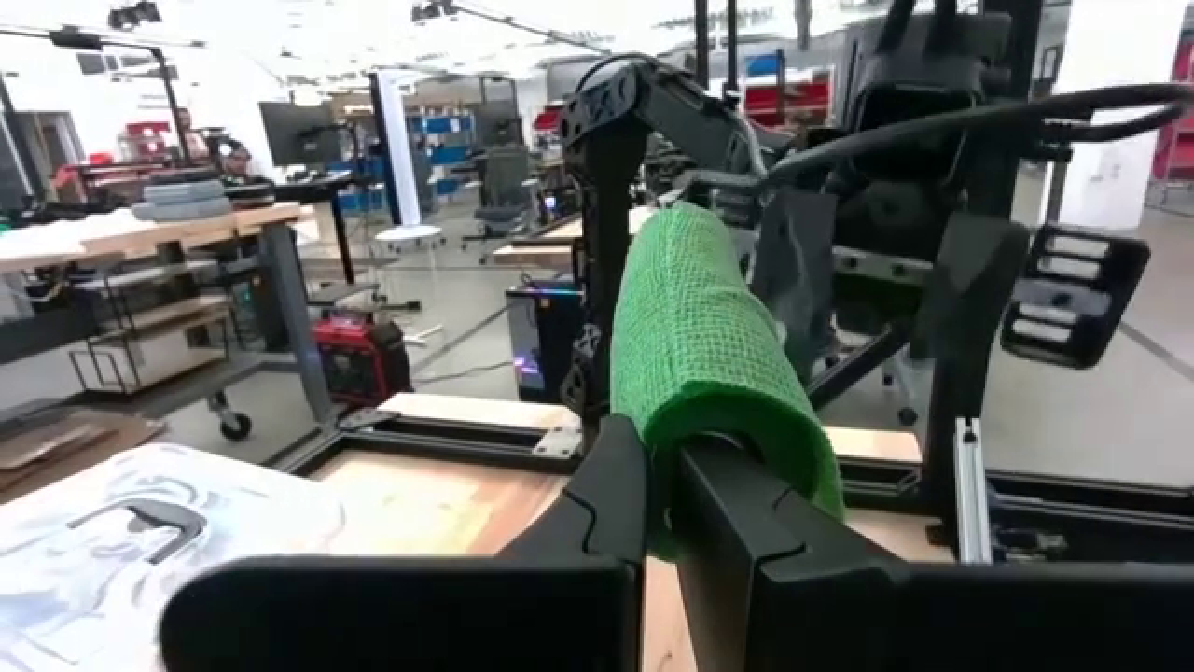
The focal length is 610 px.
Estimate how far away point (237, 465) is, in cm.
48.0
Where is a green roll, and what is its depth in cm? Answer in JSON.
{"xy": [702, 376], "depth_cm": 9.6}
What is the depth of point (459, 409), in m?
0.908
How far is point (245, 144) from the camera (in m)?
4.152
